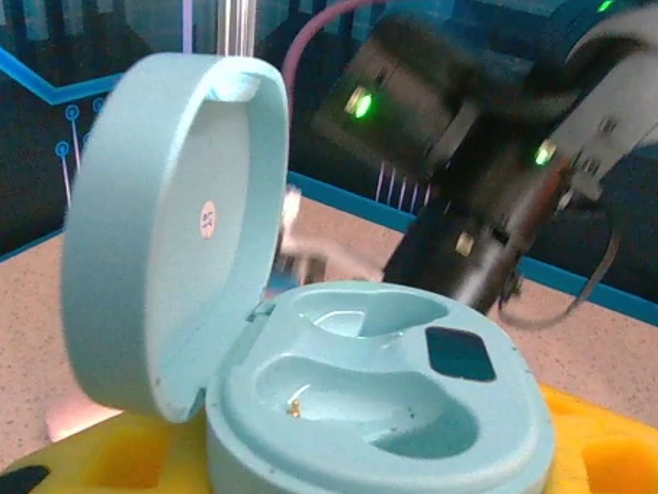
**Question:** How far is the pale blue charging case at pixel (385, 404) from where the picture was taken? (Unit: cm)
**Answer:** 6.3 centimetres

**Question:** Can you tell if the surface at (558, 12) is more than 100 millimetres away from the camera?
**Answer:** Yes

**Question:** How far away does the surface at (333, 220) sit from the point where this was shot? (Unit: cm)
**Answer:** 75.4 centimetres

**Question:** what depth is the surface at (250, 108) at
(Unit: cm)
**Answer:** 8.5 centimetres

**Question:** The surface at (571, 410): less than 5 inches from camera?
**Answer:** Yes

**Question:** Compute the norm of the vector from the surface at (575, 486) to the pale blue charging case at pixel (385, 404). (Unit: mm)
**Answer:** 21 millimetres

